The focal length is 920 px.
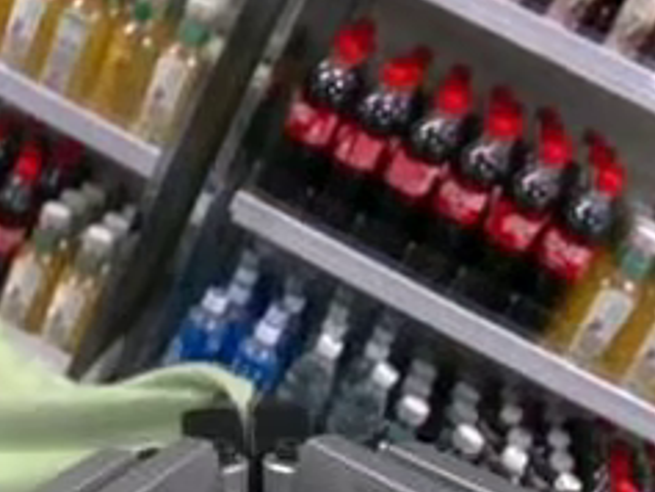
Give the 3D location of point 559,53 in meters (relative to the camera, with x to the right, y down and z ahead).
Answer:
(0.270, -0.227, 1.114)

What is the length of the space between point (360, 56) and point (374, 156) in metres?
0.126

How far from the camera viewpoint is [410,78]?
1.170 meters

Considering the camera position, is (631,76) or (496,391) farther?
(496,391)

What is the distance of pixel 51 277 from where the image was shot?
1260 millimetres

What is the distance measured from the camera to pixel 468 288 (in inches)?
47.75

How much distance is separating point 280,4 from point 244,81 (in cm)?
10.0

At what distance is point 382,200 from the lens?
1199mm

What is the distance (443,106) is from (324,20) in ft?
0.608

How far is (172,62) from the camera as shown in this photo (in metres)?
1.176

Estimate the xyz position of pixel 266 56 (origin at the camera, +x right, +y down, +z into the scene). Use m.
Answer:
(-0.073, -0.221, 1.065)

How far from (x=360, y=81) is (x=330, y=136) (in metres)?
0.080

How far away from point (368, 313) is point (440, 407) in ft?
0.600

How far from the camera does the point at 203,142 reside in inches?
42.92

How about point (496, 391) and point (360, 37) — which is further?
point (496, 391)

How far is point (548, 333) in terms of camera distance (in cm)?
121.7

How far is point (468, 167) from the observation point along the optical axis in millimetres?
1173

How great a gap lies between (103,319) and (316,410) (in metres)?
0.309

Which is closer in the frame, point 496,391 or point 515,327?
point 515,327

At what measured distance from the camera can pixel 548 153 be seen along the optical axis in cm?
117.0

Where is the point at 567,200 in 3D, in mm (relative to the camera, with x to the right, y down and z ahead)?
(295, -57, 1180)
